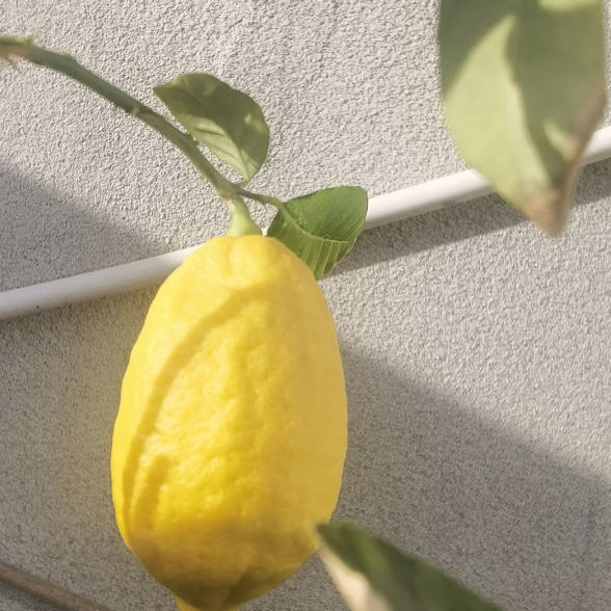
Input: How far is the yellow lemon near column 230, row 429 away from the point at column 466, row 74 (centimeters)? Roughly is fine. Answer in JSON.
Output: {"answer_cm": 17}
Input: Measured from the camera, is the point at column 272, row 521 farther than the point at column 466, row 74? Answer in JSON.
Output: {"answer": true}
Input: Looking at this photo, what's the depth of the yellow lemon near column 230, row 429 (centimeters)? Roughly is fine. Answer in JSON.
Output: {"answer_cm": 35}
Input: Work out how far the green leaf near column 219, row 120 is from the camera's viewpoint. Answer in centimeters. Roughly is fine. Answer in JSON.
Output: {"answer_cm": 36}
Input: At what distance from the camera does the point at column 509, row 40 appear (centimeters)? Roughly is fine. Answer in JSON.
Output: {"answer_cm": 20}
